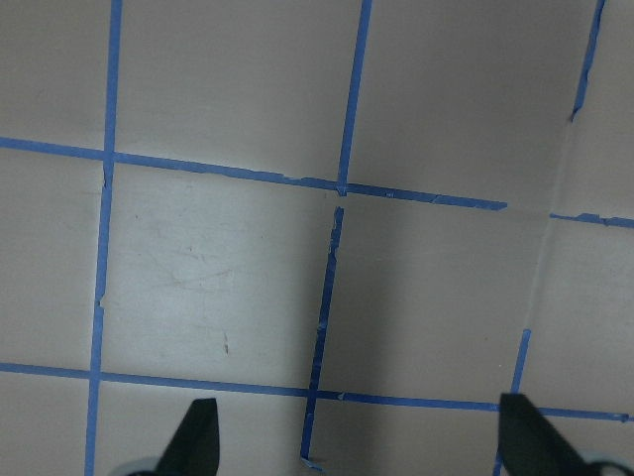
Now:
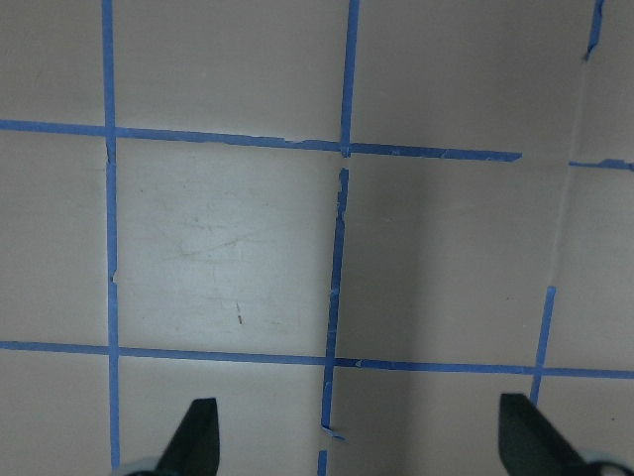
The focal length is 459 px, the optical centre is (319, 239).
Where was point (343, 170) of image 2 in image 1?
[338, 208]
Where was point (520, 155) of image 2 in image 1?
[505, 204]
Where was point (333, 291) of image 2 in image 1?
[321, 324]
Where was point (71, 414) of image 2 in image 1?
[46, 438]
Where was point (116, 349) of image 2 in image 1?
[98, 374]
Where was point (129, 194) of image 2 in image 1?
[123, 220]
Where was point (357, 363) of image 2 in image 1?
[339, 396]
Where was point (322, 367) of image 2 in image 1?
[304, 399]
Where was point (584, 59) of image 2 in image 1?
[569, 121]
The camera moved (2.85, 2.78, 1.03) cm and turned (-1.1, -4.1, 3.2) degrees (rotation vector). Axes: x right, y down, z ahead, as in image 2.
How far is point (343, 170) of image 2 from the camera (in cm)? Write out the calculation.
Match in image 1: (338, 208)
Lens distortion: small
Without the rotation = (338, 208) rotated by (1.1, 4.1, -3.2) degrees = (369, 197)
Disparity in y = 197 − 170 = 27 px
Pixels from centre = 197 − 239 = -42 px
Depth = (focal length × move down − pixels from centre × move ahead) ÷ disparity = (459 × 2.78 − (-42) × 1.03) ÷ 27 = (1276.02 − (-43.26)) ÷ 27 = 1319.28 ÷ 27 = 48.9 cm
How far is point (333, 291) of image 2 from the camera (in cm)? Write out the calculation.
Match in image 1: (321, 324)
Lens distortion: small
Without the rotation = (321, 324) rotated by (1.1, 4.1, -3.2) degrees = (358, 314)
Disparity in x = 358 − 333 = 25 px
Pixels from centre = 358 − 319 = 39 px
Depth = (focal length × move right − pixels from centre × move ahead) ÷ disparity = (459 × 2.85 − 39 × 1.03) ÷ 25 = (1308.15 − 40.17) ÷ 25 = 1267.98 ÷ 25 = 50.7 cm
